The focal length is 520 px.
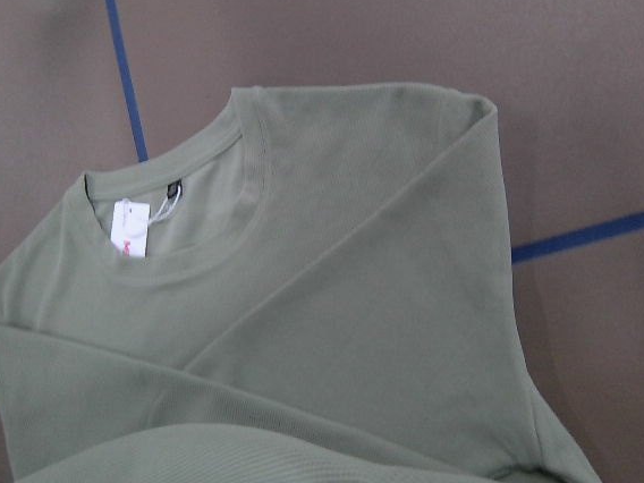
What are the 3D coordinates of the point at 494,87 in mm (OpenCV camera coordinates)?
(113, -100, 340)

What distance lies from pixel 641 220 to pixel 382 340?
0.174 meters

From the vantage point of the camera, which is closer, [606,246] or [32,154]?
[606,246]

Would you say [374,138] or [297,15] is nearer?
[374,138]

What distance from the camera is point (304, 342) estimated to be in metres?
0.377

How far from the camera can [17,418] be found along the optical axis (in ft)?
1.582

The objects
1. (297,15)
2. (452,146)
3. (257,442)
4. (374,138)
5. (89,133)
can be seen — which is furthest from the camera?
(89,133)

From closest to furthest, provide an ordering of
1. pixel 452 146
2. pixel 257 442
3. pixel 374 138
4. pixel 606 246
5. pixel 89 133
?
pixel 257 442 < pixel 606 246 < pixel 452 146 < pixel 374 138 < pixel 89 133

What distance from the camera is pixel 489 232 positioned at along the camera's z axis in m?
0.330

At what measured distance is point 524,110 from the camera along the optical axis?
0.332 m

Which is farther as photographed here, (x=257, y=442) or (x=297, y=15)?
(x=297, y=15)

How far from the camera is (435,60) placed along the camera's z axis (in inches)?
14.00

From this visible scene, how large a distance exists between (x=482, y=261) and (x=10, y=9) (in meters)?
0.509

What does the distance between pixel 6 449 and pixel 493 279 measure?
1.530ft

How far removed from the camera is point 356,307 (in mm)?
364

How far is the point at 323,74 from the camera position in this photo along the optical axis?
1.270ft

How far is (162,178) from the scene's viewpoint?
17.17 inches

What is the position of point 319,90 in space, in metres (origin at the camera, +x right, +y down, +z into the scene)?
(-0.002, -0.111, 0.386)

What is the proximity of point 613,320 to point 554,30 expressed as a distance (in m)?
0.183

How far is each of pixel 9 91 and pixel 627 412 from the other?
0.581m

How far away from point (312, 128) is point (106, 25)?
23.0cm

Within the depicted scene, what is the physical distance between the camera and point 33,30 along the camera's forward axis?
50.6 centimetres

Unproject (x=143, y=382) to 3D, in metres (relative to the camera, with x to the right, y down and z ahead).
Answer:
(-0.145, 0.115, 0.429)
